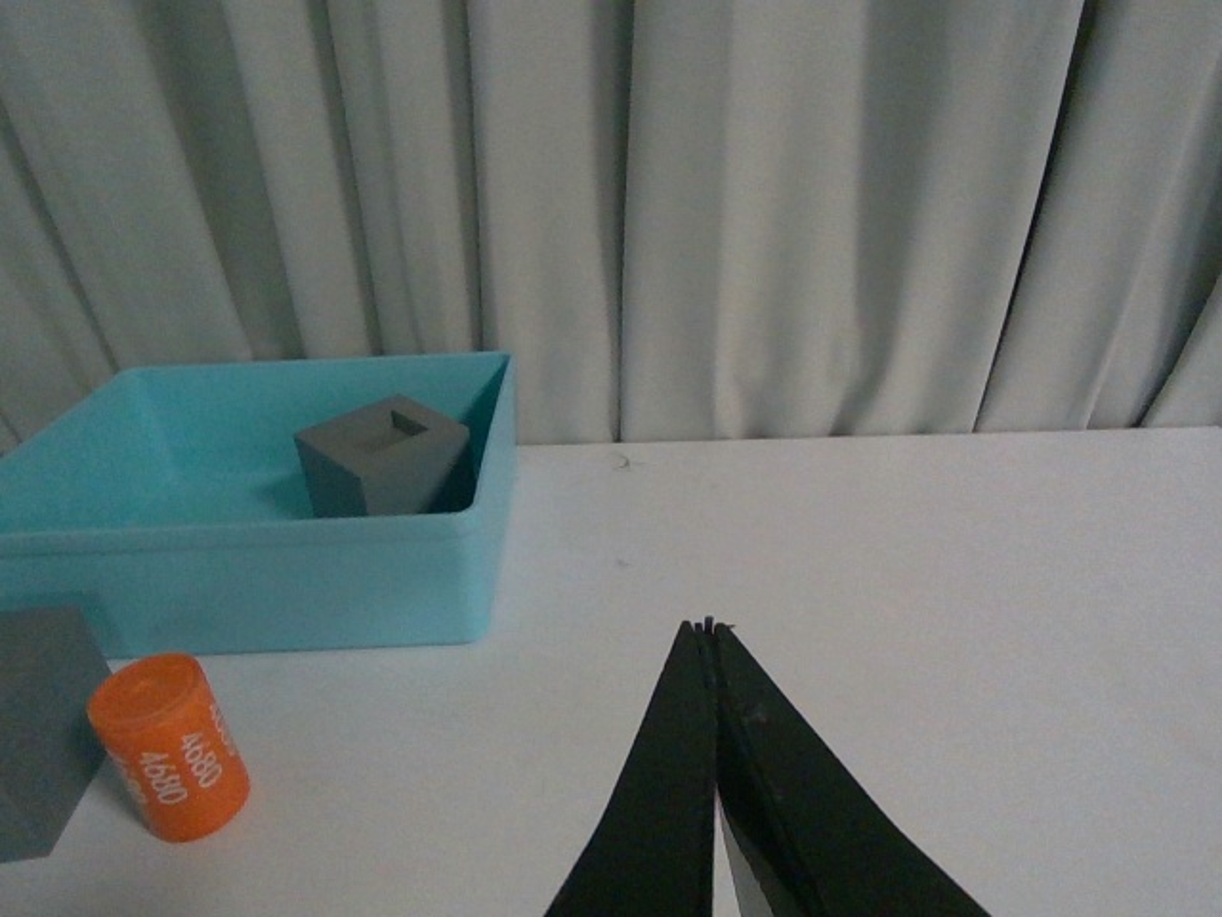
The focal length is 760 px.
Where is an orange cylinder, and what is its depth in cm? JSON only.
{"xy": [168, 747], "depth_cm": 33.5}
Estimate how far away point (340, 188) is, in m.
0.572
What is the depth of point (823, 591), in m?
0.515
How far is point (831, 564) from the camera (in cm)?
53.9
